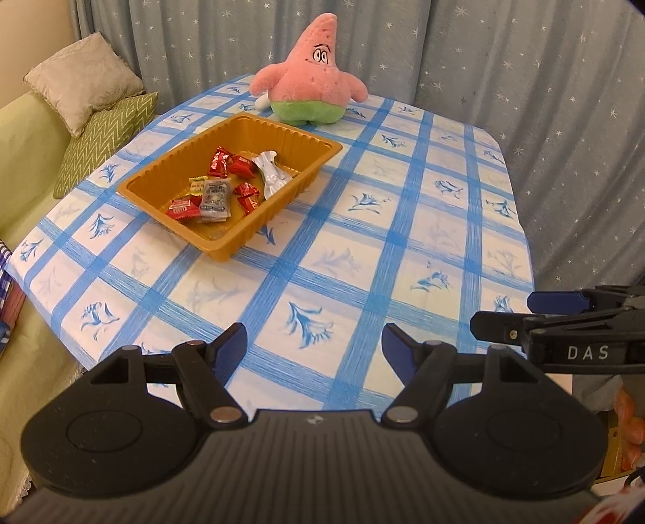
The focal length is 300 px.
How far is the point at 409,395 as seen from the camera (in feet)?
0.219

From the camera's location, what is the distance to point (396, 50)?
25.17 inches

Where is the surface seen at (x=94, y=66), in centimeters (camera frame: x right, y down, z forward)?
(-91.5, -78.4, 80.2)

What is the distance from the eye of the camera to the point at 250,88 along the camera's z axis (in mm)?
513

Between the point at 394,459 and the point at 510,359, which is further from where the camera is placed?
the point at 510,359

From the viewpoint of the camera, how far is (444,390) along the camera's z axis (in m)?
0.070

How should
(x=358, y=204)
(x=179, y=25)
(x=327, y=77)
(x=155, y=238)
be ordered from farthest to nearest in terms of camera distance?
(x=179, y=25)
(x=327, y=77)
(x=358, y=204)
(x=155, y=238)

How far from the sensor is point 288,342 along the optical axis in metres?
0.296

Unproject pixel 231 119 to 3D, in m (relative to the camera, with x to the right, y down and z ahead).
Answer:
(-0.144, -0.236, 0.472)

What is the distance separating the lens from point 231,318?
30.9 centimetres

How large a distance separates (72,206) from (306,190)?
0.425 m

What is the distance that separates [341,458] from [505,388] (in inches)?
1.85

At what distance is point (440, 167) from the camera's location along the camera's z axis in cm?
52.9

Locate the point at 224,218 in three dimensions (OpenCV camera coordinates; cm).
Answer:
(-11.9, -4.9, 38.5)

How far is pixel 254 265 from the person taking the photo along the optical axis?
357mm

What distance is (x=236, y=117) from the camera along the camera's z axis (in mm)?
479

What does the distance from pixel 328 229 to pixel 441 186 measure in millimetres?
237

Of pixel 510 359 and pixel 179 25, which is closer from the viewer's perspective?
pixel 510 359

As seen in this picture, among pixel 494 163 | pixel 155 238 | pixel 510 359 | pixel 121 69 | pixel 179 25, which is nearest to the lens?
pixel 510 359

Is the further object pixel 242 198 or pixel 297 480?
pixel 242 198

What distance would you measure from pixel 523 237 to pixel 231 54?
1.012m

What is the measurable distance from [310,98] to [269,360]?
465 millimetres

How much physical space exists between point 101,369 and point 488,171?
0.677m
